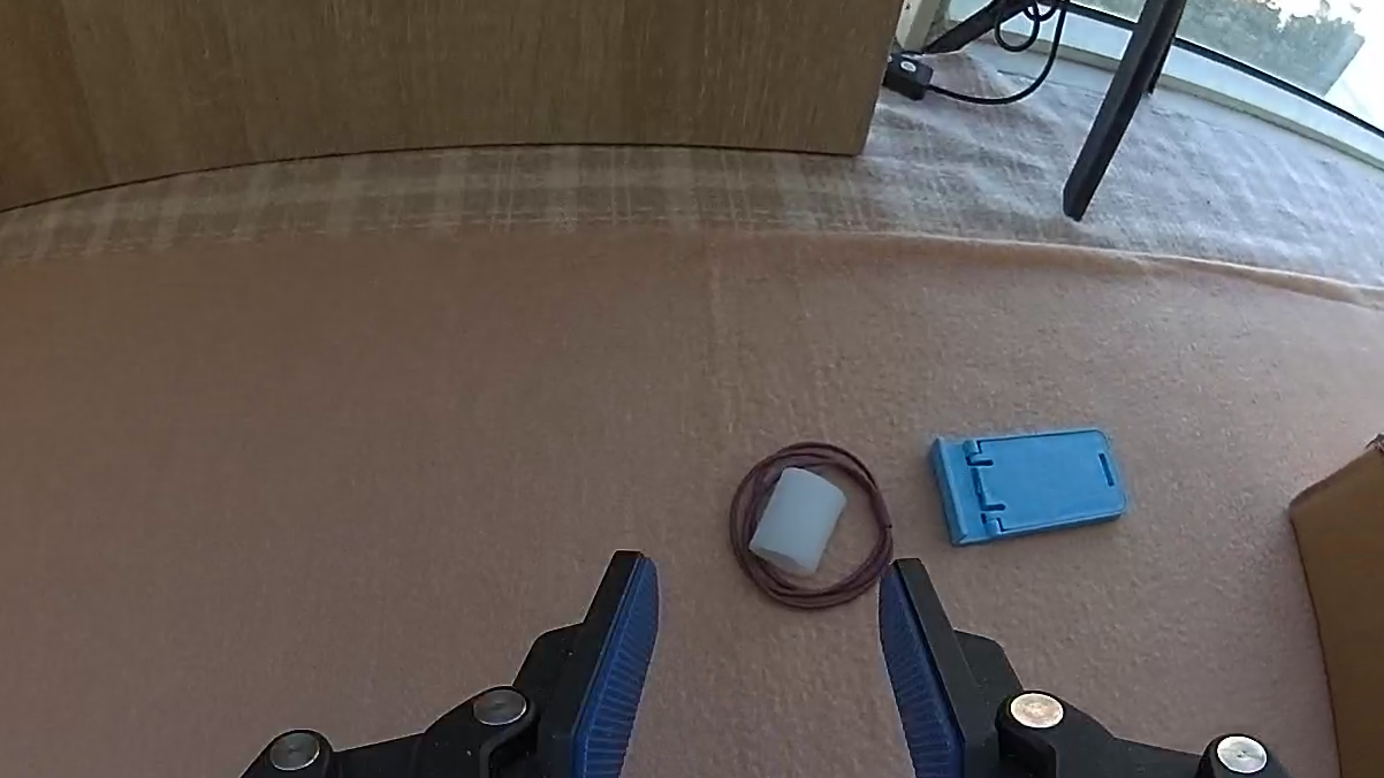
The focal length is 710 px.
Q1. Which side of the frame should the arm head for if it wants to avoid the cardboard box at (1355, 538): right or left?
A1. left

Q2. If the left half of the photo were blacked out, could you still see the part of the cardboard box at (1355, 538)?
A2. yes

